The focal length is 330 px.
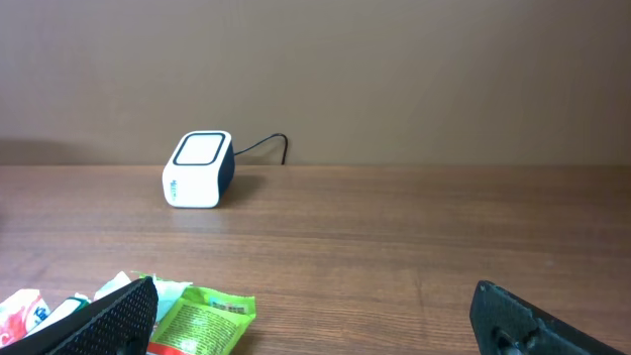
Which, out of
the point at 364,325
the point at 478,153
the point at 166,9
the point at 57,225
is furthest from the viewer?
the point at 478,153

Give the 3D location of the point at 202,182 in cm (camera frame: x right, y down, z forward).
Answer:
(-16.8, 0.7, 48.6)

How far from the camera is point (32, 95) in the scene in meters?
0.640

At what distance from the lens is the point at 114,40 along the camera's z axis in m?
0.575

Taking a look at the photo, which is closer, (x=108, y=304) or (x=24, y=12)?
(x=108, y=304)

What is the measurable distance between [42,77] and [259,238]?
1.843ft

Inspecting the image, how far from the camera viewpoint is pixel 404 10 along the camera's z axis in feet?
1.659

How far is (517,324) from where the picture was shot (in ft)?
0.244

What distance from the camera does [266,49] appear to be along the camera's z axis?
1.818ft

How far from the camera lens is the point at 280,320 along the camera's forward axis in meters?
0.311

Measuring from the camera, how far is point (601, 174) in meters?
0.545

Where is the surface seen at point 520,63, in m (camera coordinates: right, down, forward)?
(0.329, -0.184, 0.522)

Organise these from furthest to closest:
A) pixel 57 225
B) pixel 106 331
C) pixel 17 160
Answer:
1. pixel 17 160
2. pixel 57 225
3. pixel 106 331

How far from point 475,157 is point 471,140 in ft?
0.116

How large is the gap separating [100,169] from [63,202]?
130 millimetres

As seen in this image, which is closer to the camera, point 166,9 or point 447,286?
point 447,286

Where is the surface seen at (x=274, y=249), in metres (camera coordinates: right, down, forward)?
(-0.051, 0.090, 0.407)

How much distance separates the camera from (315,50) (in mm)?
546

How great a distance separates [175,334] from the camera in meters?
0.254

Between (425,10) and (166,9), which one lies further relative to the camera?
(166,9)

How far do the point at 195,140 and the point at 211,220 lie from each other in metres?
0.152

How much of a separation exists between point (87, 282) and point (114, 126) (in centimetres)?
38.9

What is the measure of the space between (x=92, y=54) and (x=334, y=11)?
0.447 m
